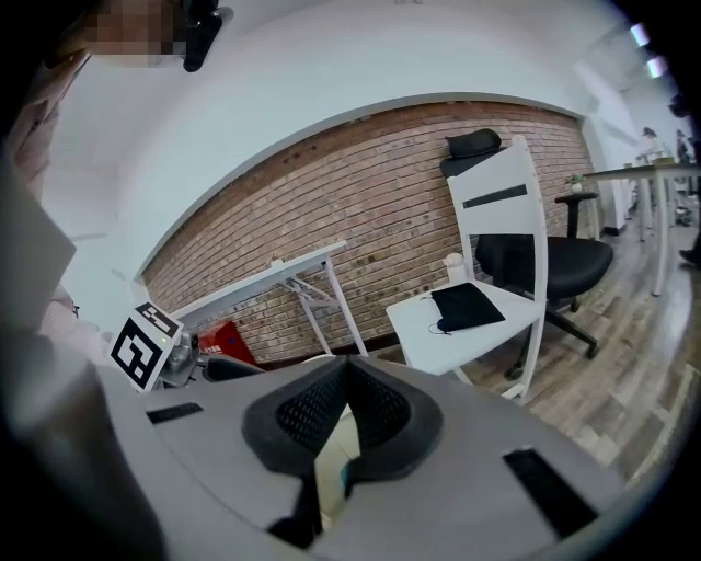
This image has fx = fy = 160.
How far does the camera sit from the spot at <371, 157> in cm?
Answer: 82.3 cm
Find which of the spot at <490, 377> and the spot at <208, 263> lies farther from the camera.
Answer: the spot at <208, 263>
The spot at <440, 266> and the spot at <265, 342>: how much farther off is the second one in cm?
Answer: 21.9 cm
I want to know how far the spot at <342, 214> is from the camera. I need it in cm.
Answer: 90.9 cm
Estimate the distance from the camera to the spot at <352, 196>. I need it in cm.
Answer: 88.3 cm
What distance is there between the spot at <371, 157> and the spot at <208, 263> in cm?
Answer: 137.3 cm
